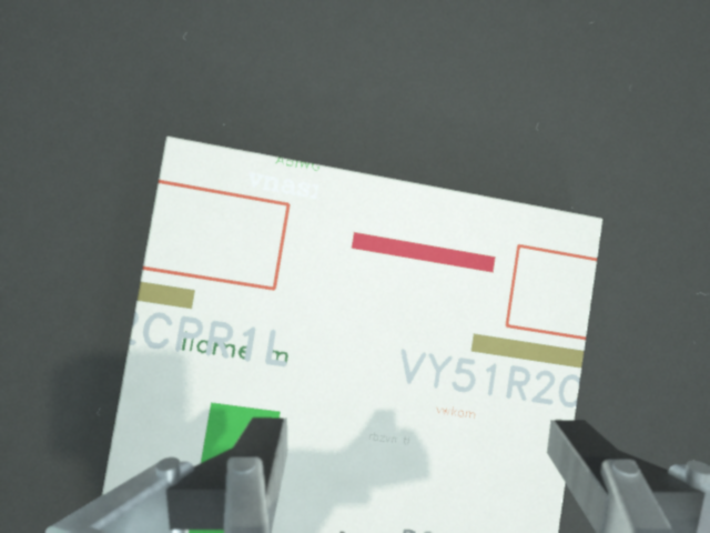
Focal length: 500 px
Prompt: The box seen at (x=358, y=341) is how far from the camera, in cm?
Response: 22.7 cm, roughly.

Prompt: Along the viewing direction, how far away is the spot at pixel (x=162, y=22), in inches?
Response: It's 9.6 in away.

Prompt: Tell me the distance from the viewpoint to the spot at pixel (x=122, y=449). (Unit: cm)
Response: Its depth is about 21.4 cm.

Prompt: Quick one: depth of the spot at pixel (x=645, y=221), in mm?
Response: Somewhere near 271 mm.

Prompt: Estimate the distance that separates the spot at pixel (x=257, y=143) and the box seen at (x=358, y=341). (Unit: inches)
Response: About 4.3 in.

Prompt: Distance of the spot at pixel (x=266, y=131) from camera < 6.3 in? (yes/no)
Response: No.

